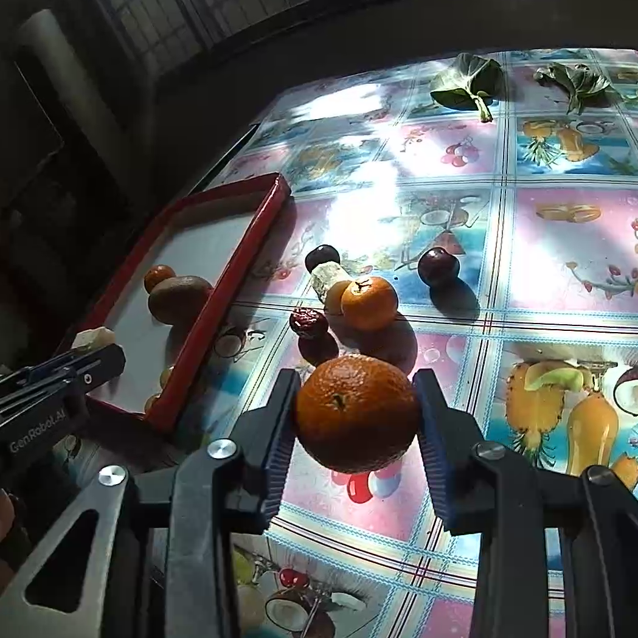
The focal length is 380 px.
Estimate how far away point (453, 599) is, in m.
0.120
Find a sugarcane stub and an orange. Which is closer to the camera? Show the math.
Sugarcane stub: at (326, 275), depth: about 25.8 cm
Orange: at (357, 412), depth: about 9.7 cm
Comparison: 9.7 < 25.8
Closer to the camera: orange
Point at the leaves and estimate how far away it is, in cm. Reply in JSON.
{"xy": [465, 84], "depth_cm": 44.9}
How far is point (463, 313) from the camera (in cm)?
22.9
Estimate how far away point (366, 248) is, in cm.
30.2
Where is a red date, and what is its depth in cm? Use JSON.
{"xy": [308, 322], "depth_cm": 24.4}
